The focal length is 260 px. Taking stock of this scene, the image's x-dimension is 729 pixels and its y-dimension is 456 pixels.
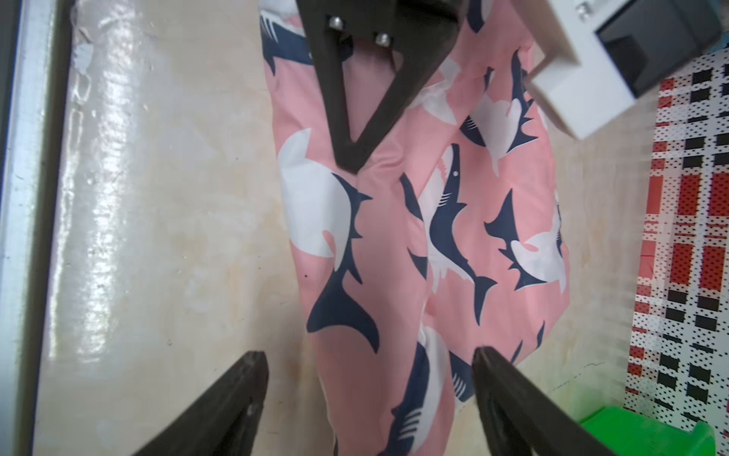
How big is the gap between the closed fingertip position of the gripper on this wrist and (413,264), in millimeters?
67

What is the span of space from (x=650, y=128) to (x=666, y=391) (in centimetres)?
44.9

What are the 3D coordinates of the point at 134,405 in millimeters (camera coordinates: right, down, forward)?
(-126, 91, 138)

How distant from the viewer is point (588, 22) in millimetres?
88

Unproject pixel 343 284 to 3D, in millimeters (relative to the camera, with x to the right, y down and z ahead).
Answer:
(-12, 31, 142)

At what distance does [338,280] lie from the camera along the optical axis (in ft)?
0.47

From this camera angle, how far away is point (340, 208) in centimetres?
15.3

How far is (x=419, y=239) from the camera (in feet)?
0.52

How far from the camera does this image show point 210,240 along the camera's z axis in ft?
0.50

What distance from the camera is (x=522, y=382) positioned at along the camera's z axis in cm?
7.4

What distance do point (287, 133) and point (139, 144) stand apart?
0.08 metres

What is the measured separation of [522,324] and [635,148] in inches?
18.40

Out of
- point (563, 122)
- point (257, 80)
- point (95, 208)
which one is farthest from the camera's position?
point (257, 80)

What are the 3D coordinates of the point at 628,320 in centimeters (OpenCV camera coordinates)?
(49.6, 16.8, 48.1)

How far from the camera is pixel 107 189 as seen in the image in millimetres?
130

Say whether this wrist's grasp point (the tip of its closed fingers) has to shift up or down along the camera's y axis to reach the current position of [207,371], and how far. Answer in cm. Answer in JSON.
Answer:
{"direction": "down", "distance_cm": 3.1}

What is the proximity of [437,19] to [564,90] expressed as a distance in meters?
0.06

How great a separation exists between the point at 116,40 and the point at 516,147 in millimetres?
280

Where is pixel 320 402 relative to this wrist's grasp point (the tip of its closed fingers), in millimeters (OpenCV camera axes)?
(-34, 71, 93)

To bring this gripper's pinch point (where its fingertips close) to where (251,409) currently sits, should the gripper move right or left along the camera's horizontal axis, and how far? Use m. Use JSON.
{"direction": "left", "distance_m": 0.039}

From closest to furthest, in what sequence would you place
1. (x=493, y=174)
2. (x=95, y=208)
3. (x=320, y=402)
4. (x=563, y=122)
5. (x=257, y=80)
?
(x=563, y=122) → (x=95, y=208) → (x=257, y=80) → (x=320, y=402) → (x=493, y=174)

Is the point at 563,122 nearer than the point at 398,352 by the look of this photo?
Yes

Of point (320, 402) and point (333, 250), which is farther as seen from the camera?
point (320, 402)

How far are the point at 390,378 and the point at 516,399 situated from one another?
0.245 feet

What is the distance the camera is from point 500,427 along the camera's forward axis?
81 millimetres

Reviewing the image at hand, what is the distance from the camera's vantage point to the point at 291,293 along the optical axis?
0.17 m

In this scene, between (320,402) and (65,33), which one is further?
(320,402)
